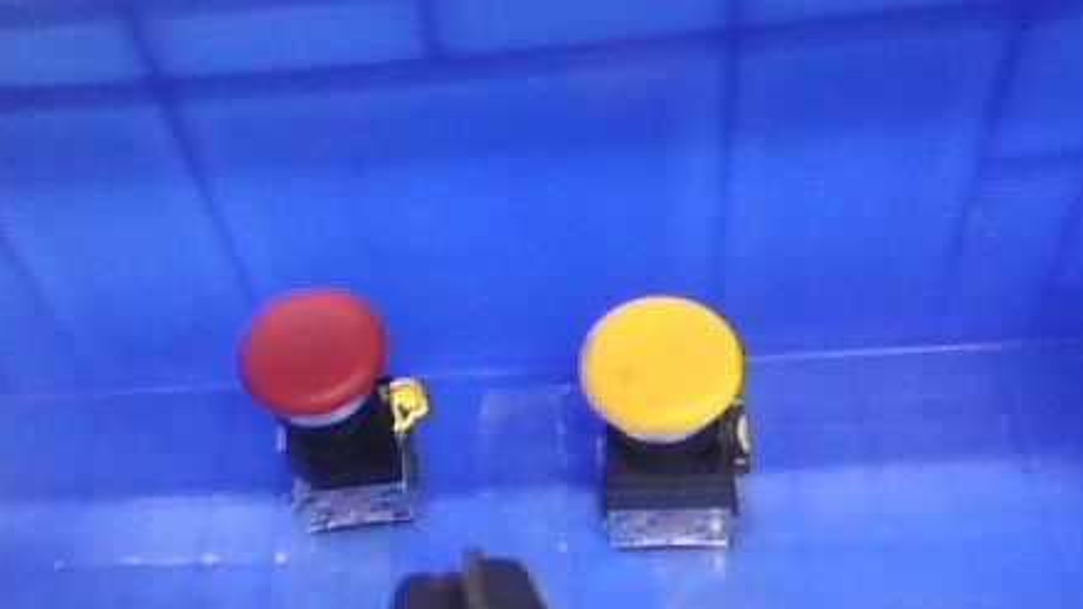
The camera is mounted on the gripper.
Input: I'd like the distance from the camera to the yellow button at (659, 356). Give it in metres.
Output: 0.30 metres
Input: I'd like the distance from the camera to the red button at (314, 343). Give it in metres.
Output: 0.31 metres
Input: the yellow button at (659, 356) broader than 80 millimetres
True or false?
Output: false
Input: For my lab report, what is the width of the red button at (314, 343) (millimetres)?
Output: 37 millimetres
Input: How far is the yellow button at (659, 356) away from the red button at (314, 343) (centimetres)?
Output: 9 centimetres
